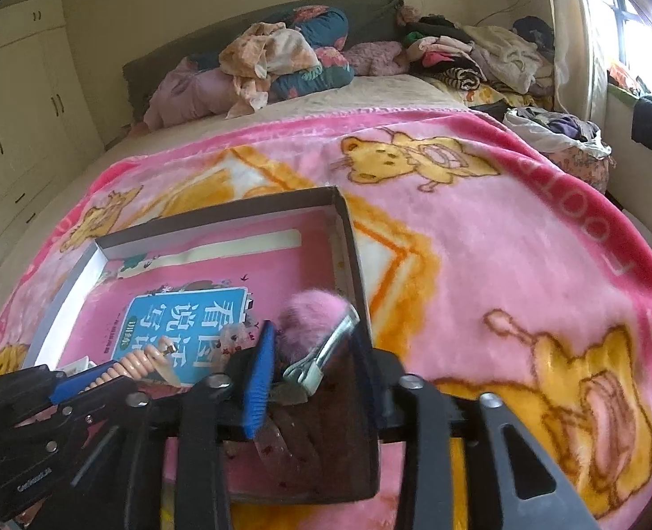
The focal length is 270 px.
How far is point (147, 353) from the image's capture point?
139mm

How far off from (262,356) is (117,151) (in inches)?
64.44

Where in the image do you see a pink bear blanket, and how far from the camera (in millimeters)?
(516, 246), 199 millimeters

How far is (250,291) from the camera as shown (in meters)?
0.206

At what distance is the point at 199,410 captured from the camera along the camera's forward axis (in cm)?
5.9

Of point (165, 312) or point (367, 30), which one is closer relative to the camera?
point (165, 312)

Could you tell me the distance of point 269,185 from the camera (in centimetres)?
34.4

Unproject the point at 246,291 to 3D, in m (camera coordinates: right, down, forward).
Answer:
(-0.061, 0.021, 0.205)

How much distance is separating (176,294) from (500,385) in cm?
25.0

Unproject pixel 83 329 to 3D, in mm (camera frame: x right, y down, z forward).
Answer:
(-251, 68, 193)

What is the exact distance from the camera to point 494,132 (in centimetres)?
36.4

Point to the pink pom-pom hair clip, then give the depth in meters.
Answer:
[316, 330], 0.110 meters

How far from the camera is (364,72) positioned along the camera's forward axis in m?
1.155

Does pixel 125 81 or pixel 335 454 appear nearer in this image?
pixel 335 454

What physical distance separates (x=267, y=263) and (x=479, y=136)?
41.2cm

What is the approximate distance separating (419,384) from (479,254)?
0.164 metres

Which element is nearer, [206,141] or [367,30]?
[206,141]

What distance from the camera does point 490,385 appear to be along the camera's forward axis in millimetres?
125

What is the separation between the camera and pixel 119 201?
421 millimetres
